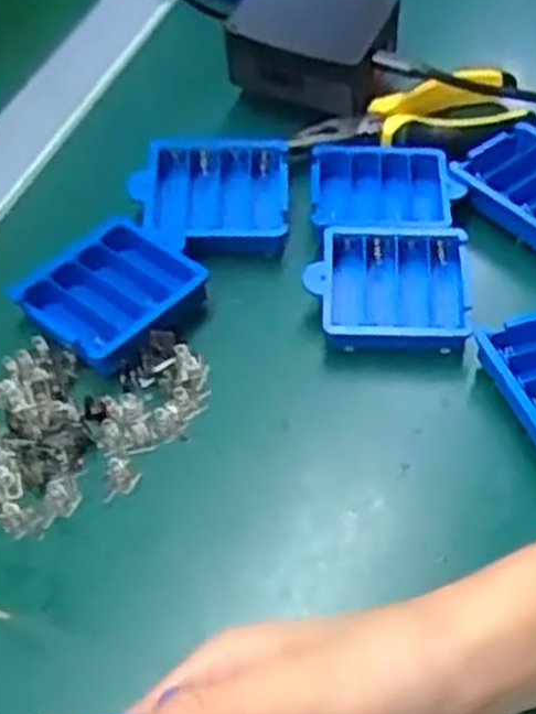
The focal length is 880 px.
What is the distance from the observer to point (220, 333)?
1.453ft

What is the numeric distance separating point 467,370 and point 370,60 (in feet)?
0.595

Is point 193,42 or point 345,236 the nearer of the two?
point 345,236

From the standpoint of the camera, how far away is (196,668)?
0.872 ft

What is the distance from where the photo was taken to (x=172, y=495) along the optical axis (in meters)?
0.383

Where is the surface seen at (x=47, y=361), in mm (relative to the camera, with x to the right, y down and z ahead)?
(-99, 5, 428)

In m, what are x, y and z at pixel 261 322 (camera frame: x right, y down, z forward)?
(-0.002, -0.015, 0.449)

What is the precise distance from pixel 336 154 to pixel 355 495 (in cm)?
19.8

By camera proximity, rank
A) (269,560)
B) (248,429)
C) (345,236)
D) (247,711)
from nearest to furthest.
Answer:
1. (247,711)
2. (269,560)
3. (248,429)
4. (345,236)

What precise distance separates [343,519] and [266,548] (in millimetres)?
36

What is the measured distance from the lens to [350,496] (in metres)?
0.381

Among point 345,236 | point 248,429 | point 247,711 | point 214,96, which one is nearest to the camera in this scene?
point 247,711

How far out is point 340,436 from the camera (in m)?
0.402

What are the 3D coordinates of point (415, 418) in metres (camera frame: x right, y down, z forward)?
(0.068, 0.028, 0.405)

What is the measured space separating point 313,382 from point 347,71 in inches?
6.90

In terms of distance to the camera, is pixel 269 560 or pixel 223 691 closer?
pixel 223 691

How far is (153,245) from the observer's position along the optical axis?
1.503 feet

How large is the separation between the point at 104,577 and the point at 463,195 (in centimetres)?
26.1

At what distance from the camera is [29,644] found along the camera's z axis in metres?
0.342

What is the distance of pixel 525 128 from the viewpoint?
0.496 meters

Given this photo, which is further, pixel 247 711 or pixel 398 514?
pixel 398 514

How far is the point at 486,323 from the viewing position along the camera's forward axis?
40.7cm
